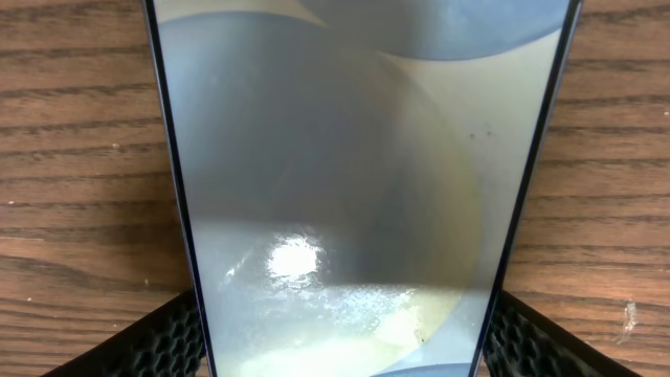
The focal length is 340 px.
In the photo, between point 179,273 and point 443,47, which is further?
point 179,273

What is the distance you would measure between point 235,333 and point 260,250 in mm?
27

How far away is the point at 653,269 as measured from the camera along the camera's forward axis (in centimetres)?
9.1

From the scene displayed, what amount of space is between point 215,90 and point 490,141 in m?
0.055

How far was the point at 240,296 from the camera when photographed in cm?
8.3

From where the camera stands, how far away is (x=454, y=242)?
7.6 cm

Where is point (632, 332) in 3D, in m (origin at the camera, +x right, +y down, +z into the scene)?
(0.089, 0.043, 0.101)

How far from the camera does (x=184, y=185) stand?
0.072 metres

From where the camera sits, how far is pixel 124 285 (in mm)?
94

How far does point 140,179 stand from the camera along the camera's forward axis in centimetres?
8.1

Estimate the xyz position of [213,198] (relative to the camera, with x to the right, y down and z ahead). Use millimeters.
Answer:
(-26, 2, 73)

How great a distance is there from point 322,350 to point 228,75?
71 millimetres

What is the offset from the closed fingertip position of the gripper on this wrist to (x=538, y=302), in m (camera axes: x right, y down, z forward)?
(0.059, -0.002, 0.001)

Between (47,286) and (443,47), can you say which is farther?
(47,286)

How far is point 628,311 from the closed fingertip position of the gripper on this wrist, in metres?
0.086

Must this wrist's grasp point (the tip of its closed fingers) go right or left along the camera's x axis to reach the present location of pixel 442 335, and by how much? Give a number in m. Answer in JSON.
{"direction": "right", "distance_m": 0.028}

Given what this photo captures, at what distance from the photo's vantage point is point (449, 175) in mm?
71

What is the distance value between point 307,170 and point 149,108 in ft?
0.124

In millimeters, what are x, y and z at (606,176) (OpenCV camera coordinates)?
(65, -3, 80)

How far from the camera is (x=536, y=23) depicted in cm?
6.0

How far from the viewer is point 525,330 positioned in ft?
0.229

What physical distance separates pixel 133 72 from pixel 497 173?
0.079 m

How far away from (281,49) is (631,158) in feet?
0.272
